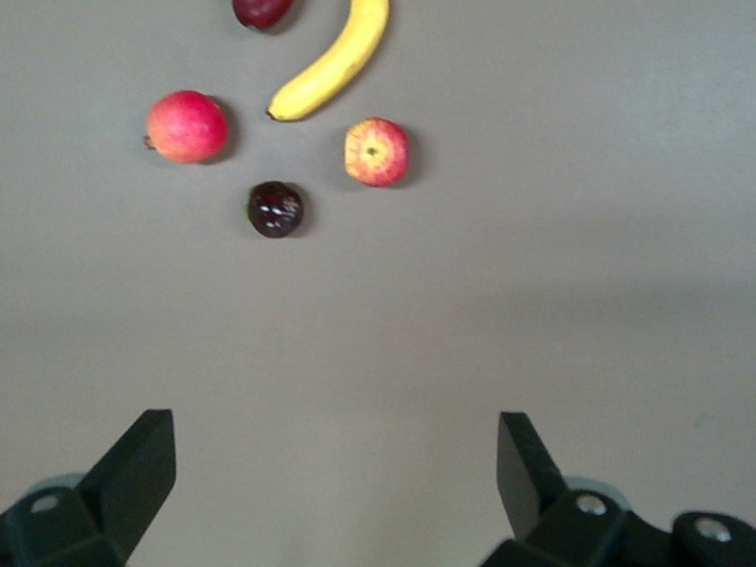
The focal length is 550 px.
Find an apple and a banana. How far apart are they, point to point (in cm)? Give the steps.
Apple: at (376, 141), depth ≈ 53.4 cm
Banana: at (319, 81), depth ≈ 55.9 cm
Gap across the image ≈ 8.7 cm
Depth gap = 55.9 − 53.4 = 2.5 cm
Total distance = √(gap across the image² + depth gap²) = √(8.7² + 2.5²) = 9.1 cm
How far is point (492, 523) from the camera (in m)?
0.642
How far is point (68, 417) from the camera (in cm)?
67.3
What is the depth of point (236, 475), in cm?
66.4
